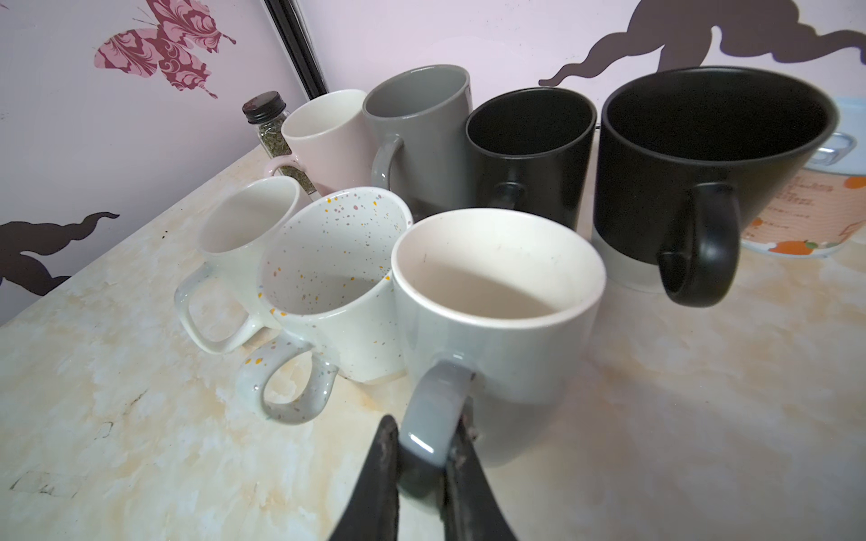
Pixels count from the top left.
Query: Assess: does a 10 cm forward motion of the gripper leave the fingertips short of the taller grey cup at x=422, y=175? True or false?
Result: true
Query: Given the taller grey cup at x=422, y=175, is the spice jar at x=266, y=113 left or right of it in the image?
Result: left
Query: Does sliding the mug at x=350, y=254 across to the spice jar at x=266, y=113 bring it closer to the camera or take it farther from the camera?
Result: farther
Query: In the image, is the spice jar at x=266, y=113 up or down from the mug at x=350, y=254?
Result: up
Query: Tell me: which way should the gripper move sideways to line up with the mug at x=350, y=254, left or right?
Result: left
